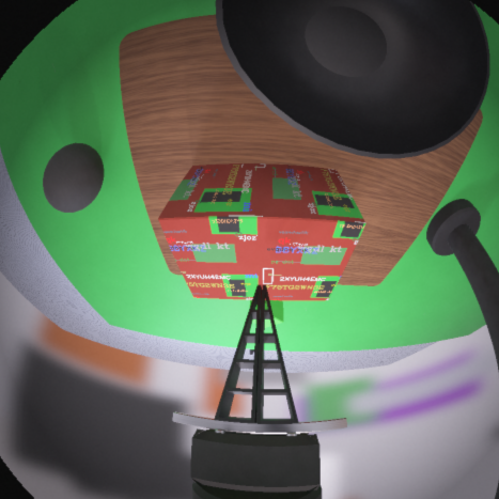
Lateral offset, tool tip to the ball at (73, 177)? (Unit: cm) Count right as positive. -15.2
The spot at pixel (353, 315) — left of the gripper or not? nope
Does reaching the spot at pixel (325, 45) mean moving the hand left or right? right
